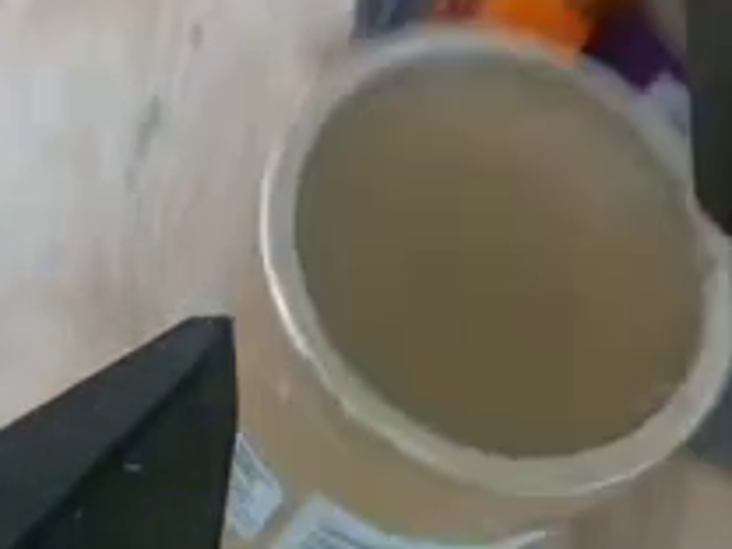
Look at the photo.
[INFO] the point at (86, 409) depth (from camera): 86 millimetres
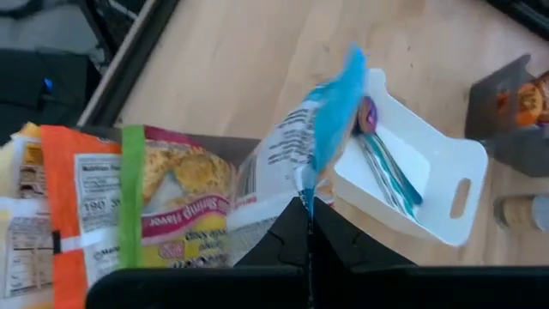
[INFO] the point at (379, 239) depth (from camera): 369 millimetres
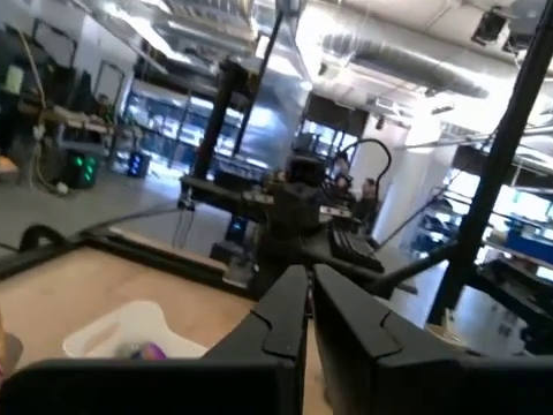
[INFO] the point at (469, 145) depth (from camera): 5271 millimetres
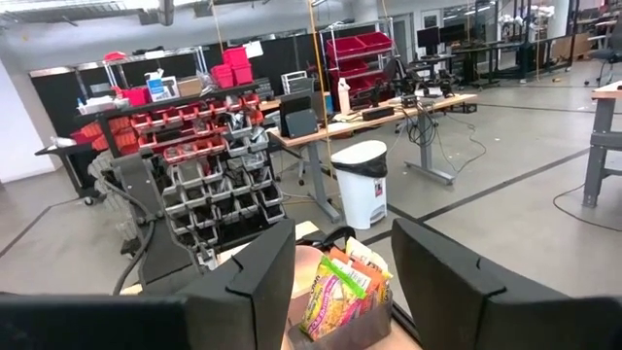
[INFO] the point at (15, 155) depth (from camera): 4583 millimetres
